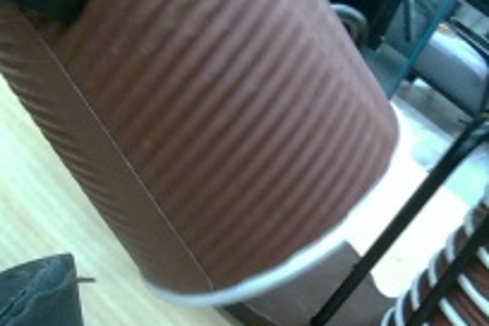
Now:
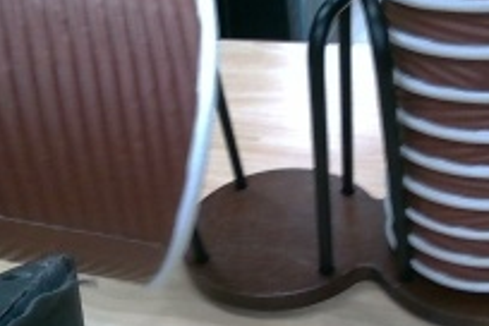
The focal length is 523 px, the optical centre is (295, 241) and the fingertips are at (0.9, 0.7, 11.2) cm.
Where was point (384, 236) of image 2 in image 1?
out of view
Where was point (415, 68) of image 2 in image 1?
out of view
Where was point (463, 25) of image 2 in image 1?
out of view
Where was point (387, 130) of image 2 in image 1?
[460, 256]
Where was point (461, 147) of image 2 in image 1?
out of view
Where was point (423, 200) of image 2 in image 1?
[447, 323]
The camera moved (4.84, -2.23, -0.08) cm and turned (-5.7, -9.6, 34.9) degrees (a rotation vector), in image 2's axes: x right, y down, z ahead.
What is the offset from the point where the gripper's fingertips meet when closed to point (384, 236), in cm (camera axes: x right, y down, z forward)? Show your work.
Same point in image 1: out of view, so can't triangulate
Depth: about 26.1 cm
Right of the camera = (x - centre x) * depth / focal length = (384 - 295) * 26.1 / 523 = 4.4 cm
Down from the camera = (y - centre y) * depth / focal length = (236 - 241) * 26.1 / 523 = -0.2 cm
From the fingertips = (right, down, depth) - fingertips = (4.4, -0.2, 26.1) - (0.9, 0.7, 11.2) = (3.5, -0.9, 14.9) cm
Would closing now pinch that exact spot? no
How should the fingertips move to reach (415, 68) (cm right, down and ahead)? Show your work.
Same point in image 1: out of view, so can't triangulate
Depth: about 17.4 cm
Right of the camera = (x - centre x) * depth / focal length = (415 - 295) * 17.4 / 523 = 4.0 cm
Down from the camera = (y - centre y) * depth / focal length = (68 - 241) * 17.4 / 523 = -5.8 cm
From the fingertips = (right, down, depth) - fingertips = (4.0, -5.8, 17.4) - (0.9, 0.7, 11.2) = (3.1, -6.5, 6.2) cm
Would closing now pinch that exact spot? no
